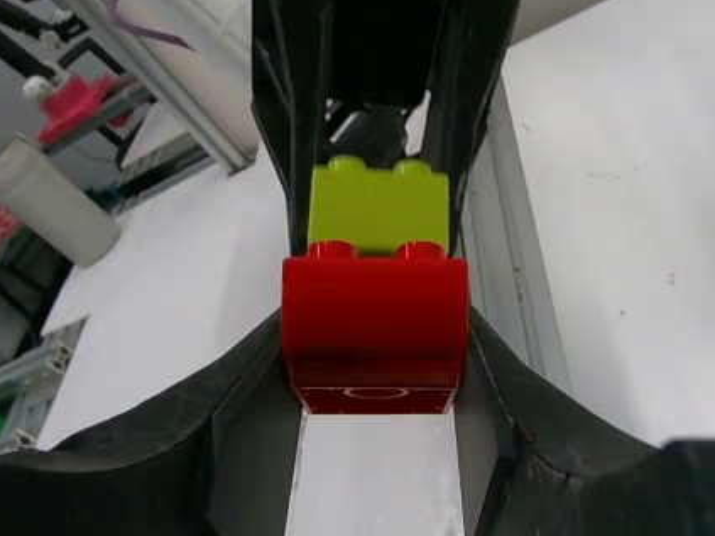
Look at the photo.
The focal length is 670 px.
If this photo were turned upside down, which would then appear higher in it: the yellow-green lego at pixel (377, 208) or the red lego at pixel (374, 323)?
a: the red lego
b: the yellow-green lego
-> a: the red lego
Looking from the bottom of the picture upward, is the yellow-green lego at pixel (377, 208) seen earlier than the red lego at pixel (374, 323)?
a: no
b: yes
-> a: no
